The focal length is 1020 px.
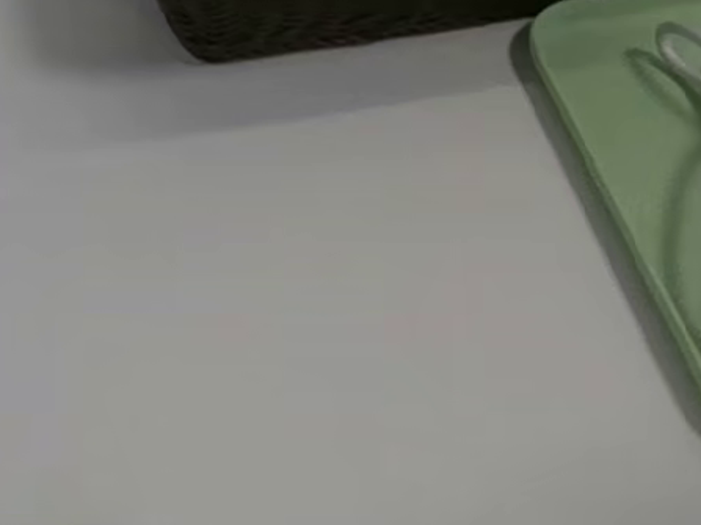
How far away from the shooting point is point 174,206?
1.506 feet

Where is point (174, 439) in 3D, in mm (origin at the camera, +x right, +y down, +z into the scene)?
(-68, 67, 388)

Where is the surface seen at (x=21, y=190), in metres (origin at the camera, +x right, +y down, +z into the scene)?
(-0.155, -0.034, 0.464)

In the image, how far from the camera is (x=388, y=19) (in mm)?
512

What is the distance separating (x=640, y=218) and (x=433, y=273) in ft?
0.32

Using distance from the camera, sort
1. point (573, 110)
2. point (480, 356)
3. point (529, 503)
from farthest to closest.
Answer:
point (573, 110)
point (480, 356)
point (529, 503)

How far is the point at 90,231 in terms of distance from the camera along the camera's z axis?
45.0 cm

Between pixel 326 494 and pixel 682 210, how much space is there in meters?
0.20

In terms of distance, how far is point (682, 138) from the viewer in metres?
0.48

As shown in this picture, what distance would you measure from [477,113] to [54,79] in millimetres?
217

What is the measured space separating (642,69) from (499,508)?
249 mm

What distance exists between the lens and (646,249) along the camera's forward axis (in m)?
0.44

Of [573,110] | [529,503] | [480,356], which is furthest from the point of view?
[573,110]

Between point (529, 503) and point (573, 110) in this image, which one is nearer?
point (529, 503)

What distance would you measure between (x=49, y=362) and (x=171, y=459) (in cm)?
6.9

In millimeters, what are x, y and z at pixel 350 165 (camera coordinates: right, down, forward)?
(-1, -46, 475)

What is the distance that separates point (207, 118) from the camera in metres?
0.49

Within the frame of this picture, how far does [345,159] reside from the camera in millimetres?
477

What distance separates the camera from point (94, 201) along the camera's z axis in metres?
0.46

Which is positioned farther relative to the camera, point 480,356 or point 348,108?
point 348,108

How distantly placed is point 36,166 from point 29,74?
2.66 inches

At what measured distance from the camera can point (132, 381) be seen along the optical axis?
403 mm

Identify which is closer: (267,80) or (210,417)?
(210,417)
